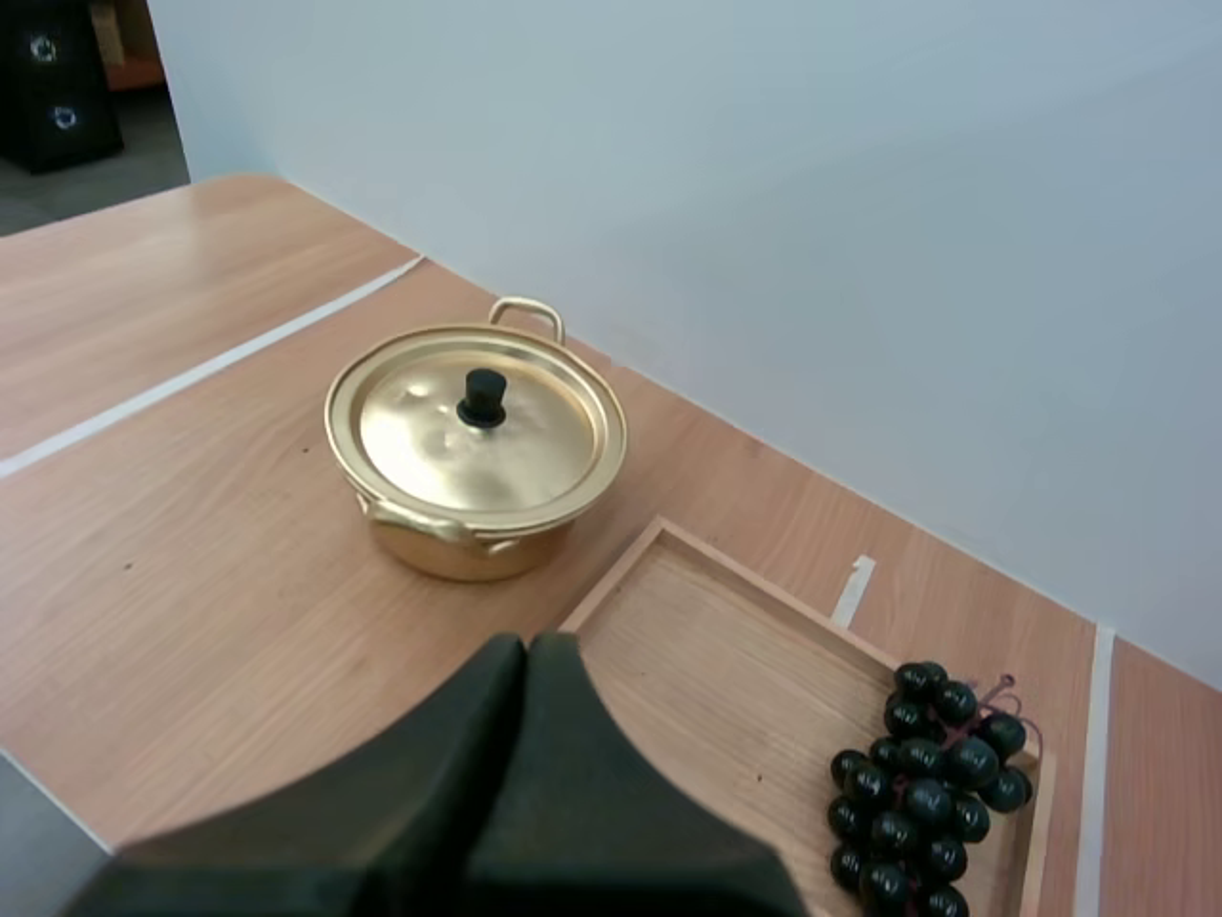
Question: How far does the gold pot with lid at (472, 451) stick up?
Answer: I'd say 99 millimeters.

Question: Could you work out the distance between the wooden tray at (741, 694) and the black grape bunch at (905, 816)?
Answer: Around 102 millimeters, point to point.

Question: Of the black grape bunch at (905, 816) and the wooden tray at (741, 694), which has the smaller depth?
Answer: That would be the black grape bunch.

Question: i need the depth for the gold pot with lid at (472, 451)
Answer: Estimated at 399 millimeters.

